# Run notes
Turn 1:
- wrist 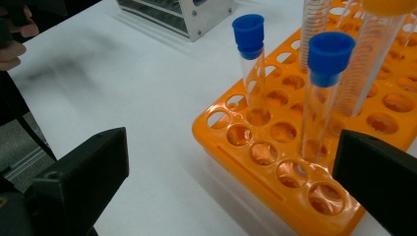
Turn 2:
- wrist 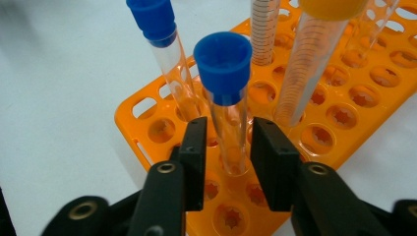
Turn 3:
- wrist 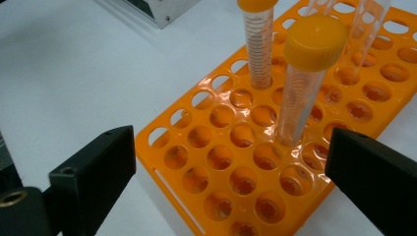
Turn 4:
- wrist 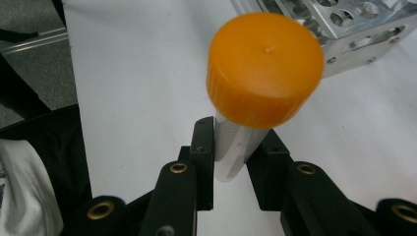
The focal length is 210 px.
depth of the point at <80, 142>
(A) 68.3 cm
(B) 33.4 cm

(B) 33.4 cm

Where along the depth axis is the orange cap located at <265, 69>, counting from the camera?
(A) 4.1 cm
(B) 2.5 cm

(A) 4.1 cm

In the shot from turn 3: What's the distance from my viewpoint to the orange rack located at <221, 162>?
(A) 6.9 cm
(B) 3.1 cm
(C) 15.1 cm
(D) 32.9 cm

(C) 15.1 cm

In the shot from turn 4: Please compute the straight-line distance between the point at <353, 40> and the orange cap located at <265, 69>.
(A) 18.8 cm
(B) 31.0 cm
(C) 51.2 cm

(A) 18.8 cm

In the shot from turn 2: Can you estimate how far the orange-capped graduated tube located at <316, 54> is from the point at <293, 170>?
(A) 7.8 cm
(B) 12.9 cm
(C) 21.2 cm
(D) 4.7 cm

(D) 4.7 cm

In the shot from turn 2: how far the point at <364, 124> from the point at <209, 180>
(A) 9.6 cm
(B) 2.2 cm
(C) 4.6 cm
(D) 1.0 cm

(A) 9.6 cm

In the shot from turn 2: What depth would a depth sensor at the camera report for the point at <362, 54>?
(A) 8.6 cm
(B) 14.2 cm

(B) 14.2 cm

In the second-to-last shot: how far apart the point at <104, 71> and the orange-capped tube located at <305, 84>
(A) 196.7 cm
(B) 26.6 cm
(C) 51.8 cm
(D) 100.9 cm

(B) 26.6 cm

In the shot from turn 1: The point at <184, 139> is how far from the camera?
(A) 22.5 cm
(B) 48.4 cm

(A) 22.5 cm

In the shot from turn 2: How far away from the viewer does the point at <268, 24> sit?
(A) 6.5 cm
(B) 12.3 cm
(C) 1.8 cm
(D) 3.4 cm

(B) 12.3 cm

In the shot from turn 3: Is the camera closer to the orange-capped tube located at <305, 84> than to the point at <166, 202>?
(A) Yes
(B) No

(A) Yes

